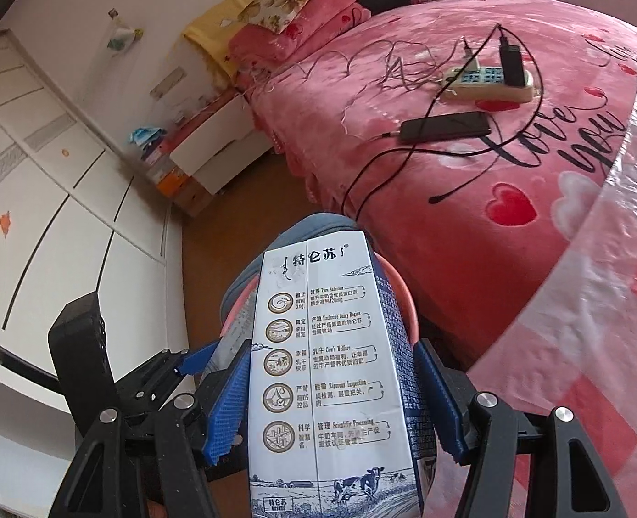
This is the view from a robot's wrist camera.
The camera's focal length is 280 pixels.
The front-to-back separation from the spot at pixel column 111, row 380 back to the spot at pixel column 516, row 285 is 76 millimeters.
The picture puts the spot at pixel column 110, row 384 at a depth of 117 millimeters.
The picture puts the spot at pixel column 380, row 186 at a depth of 375 millimeters.
